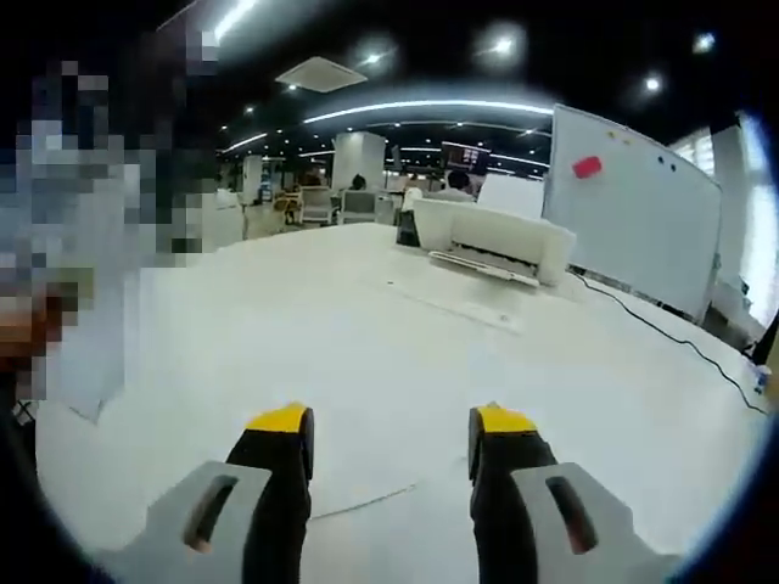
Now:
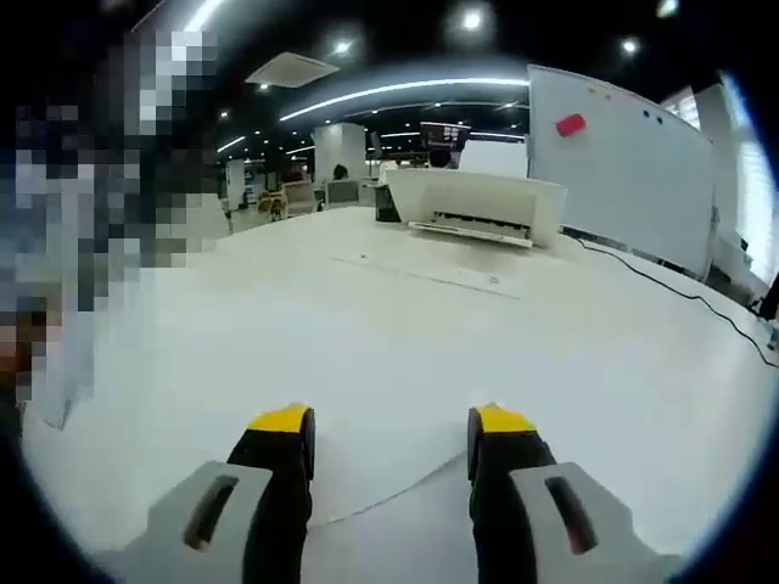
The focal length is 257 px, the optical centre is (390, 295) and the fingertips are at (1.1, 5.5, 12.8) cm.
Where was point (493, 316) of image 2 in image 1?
[498, 348]
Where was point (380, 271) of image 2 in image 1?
[395, 296]
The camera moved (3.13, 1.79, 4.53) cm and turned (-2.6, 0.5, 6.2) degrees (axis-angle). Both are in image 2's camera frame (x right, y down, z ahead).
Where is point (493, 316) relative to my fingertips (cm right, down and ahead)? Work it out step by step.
In image 1: (498, 348)
Lens distortion: too large to triangulate
Estimated depth ≈ 23.5 cm
Right of the camera ≈ 10.0 cm
Down from the camera ≈ 2.1 cm
Offset = (right, down, depth) - fingertips = (10.0, 2.1, 23.5) - (1.1, 5.5, 12.8) = (8.9, -3.4, 10.7) cm
If I closed now, would that point be between the fingertips? no
